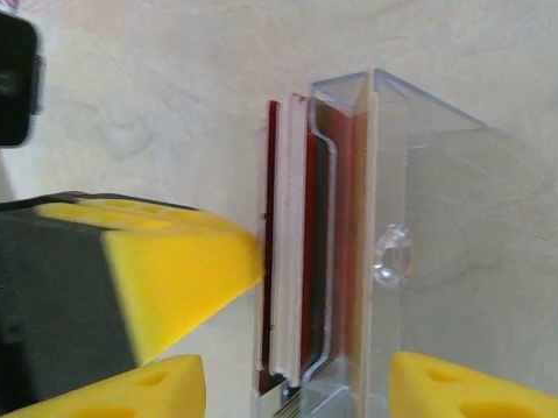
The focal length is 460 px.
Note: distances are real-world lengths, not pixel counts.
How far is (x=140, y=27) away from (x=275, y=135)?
28.6 centimetres

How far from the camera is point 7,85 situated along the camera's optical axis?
14.9 cm

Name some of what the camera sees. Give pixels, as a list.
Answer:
- clear rack (386, 215)

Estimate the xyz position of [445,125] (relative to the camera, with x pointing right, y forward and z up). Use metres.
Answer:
(0.076, 0.206, 0.038)

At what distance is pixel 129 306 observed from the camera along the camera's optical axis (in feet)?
0.372

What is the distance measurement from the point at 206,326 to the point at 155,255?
20.6 centimetres

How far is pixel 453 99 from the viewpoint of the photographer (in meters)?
0.204

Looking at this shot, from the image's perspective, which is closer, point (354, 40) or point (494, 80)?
point (494, 80)

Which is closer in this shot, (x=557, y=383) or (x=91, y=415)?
(x=91, y=415)

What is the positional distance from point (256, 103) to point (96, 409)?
0.233m

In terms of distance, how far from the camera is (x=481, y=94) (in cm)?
19.6

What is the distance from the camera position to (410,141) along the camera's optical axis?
0.217 meters

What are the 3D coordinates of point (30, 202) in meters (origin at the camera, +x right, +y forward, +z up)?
(-0.083, 0.154, 0.002)

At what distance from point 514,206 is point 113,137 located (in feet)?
1.055

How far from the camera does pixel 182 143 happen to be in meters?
0.331

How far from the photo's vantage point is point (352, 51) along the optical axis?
0.238 m

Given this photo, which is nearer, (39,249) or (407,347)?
(39,249)

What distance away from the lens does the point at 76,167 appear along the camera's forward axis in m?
0.438
